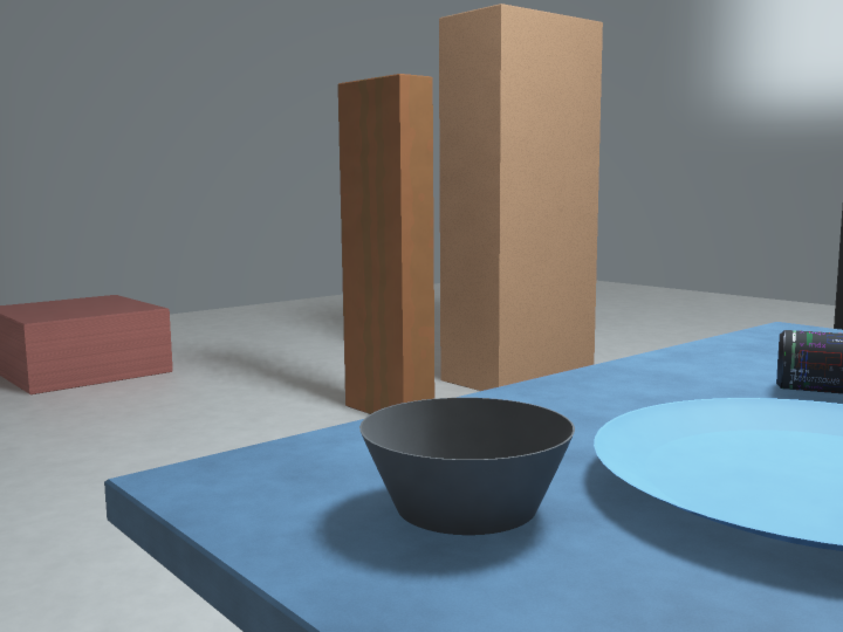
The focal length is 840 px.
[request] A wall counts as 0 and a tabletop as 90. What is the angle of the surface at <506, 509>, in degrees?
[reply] 24
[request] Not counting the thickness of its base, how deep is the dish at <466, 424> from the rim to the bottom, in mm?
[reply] 46
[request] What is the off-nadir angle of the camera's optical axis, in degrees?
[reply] 81
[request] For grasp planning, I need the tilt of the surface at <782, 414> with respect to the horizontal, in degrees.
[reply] 26
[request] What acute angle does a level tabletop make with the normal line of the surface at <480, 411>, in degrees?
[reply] 22
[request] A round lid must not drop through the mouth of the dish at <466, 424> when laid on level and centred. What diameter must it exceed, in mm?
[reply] 121
